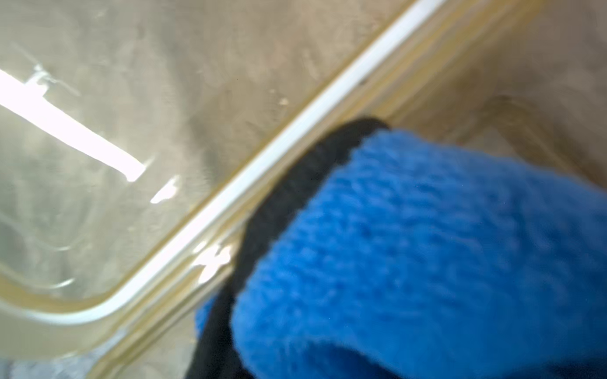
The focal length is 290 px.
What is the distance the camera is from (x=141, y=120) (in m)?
0.146

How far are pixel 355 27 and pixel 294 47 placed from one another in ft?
0.088

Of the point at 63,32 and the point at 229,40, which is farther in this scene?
the point at 63,32

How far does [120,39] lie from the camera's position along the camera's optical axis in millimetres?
149

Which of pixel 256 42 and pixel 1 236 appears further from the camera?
pixel 1 236

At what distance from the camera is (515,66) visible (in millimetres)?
103

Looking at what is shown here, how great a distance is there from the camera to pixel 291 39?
0.124 metres

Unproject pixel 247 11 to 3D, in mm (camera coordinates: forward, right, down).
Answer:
(129, -26, -78)

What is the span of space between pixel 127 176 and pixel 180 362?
87 mm

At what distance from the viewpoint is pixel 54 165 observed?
0.161 m

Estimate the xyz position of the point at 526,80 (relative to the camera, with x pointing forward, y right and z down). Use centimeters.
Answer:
(10.3, 7.9, -3.7)

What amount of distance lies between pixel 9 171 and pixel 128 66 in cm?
10.0

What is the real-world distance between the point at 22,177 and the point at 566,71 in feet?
0.872

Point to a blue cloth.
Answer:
(442, 263)

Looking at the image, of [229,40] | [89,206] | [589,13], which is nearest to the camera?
[589,13]

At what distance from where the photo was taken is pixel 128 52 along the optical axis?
0.148 meters

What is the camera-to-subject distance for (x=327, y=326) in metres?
0.049

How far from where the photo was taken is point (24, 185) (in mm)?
168
